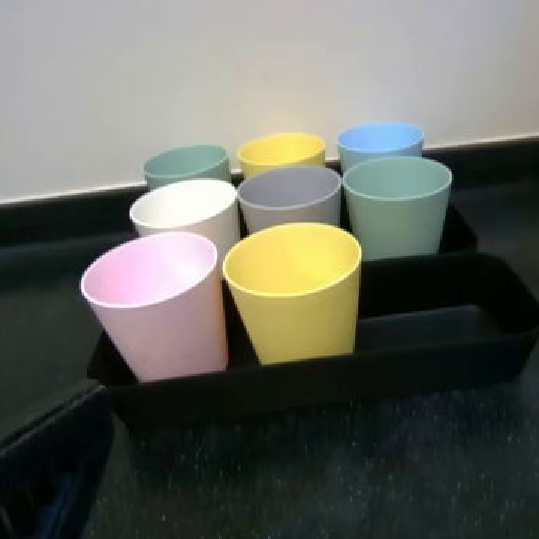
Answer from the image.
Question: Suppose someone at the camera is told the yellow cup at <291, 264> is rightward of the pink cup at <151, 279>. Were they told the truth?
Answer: yes

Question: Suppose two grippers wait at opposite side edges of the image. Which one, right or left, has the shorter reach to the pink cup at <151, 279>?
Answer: left

